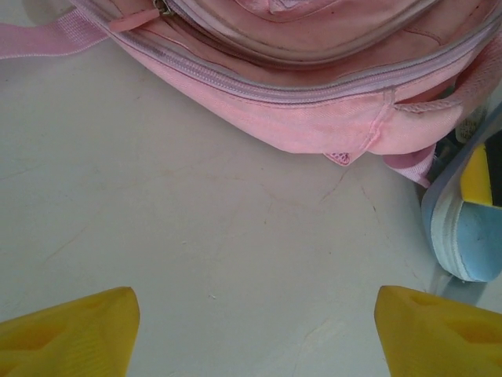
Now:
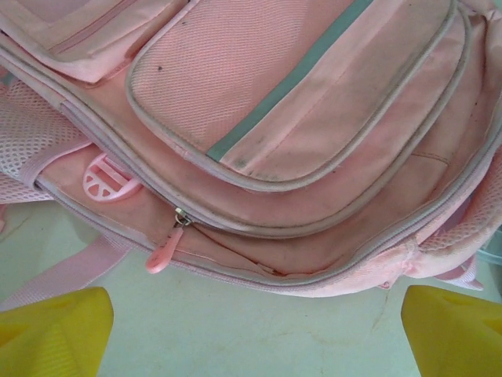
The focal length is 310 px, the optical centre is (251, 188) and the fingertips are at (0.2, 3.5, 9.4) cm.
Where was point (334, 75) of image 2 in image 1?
out of view
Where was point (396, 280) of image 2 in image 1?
[357, 157]
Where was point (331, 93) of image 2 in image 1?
out of view
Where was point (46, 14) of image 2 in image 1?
out of view
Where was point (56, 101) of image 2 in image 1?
out of view
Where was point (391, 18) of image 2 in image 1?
out of view
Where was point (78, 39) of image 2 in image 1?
out of view
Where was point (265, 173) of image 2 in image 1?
out of view
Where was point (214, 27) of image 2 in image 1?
out of view
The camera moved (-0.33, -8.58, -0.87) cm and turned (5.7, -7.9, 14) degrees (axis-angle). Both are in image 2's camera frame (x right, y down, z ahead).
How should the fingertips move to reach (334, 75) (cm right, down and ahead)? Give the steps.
In image 1: out of view, so can't triangulate
Estimated depth ≈ 18.8 cm
Right of the camera = (x − centre x) × depth ÷ focal length = (334 − 251) × 18.8 ÷ 310 = 5.0 cm
Down from the camera = (y − centre y) × depth ÷ focal length = (75 − 188) × 18.8 ÷ 310 = -6.9 cm
From the fingertips = (right, down, depth) − fingertips = (5.0, -6.9, 18.8) − (0.2, 3.5, 9.4) = (4.8, -10.4, 9.4) cm
If I closed now, would that point be between the fingertips? no
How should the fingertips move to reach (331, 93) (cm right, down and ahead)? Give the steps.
In image 1: out of view, so can't triangulate
Estimated depth ≈ 18.4 cm
Right of the camera = (x − centre x) × depth ÷ focal length = (331 − 251) × 18.4 ÷ 310 = 4.7 cm
Down from the camera = (y − centre y) × depth ÷ focal length = (93 − 188) × 18.4 ÷ 310 = -5.6 cm
From the fingertips = (right, down, depth) − fingertips = (4.7, -5.6, 18.4) − (0.2, 3.5, 9.4) = (4.5, -9.1, 9.0) cm
If I closed now, would that point be between the fingertips? no
